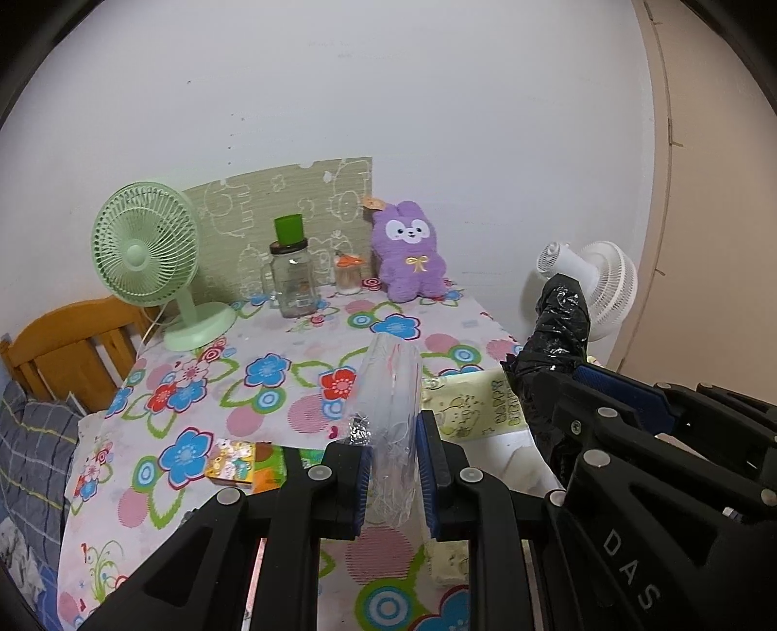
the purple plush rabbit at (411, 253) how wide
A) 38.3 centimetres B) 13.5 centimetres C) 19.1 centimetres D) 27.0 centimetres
B
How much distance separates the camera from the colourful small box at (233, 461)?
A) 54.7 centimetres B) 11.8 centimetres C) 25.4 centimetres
C
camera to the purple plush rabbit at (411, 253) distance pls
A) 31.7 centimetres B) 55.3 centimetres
B
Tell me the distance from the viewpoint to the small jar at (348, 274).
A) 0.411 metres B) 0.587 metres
B
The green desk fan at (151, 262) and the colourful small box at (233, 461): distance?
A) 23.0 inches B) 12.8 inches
B
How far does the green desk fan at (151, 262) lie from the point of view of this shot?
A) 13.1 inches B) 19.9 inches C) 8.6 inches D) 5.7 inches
A
